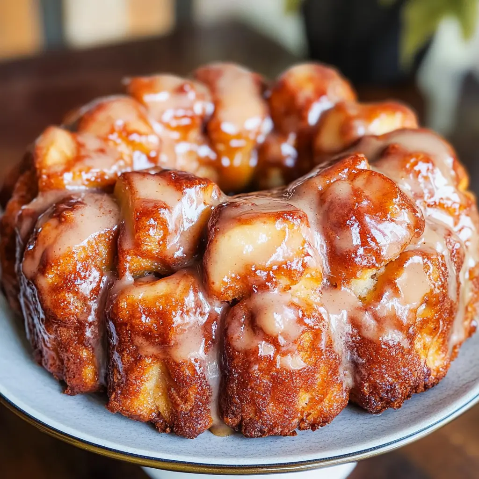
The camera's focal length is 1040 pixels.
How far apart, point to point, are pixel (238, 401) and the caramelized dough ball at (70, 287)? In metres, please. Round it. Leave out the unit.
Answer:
0.08
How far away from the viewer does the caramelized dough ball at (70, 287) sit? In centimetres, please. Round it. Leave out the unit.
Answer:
39
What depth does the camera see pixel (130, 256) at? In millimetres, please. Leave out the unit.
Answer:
385
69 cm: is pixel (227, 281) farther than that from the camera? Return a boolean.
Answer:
False
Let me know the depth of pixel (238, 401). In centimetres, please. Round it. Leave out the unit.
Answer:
38
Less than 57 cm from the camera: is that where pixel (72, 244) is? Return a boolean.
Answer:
True
